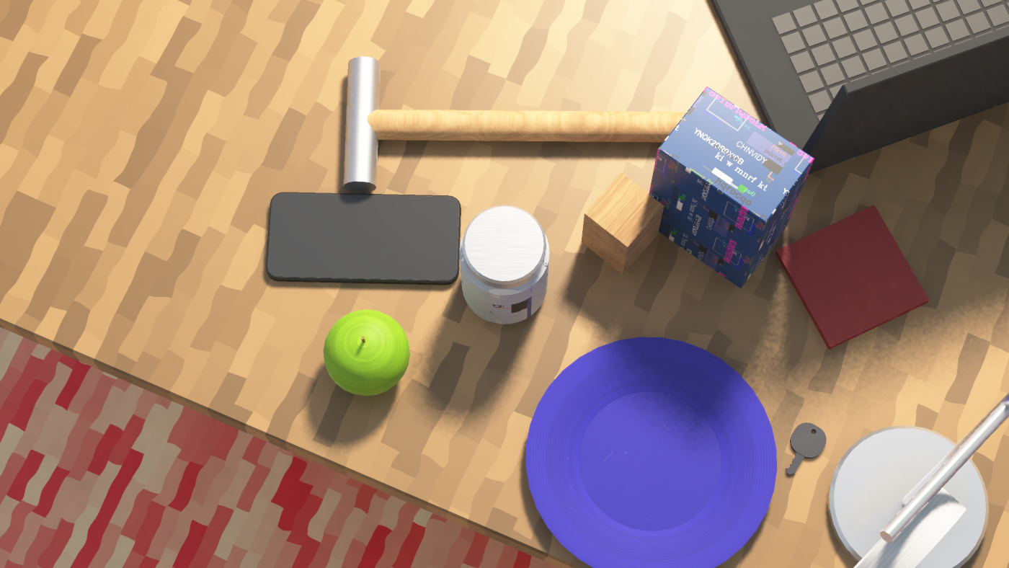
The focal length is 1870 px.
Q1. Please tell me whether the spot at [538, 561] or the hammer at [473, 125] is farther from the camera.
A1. The spot at [538, 561].

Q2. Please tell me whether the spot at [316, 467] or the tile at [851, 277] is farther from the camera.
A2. The spot at [316, 467].

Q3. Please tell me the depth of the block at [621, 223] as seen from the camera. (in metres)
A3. 1.45 m.

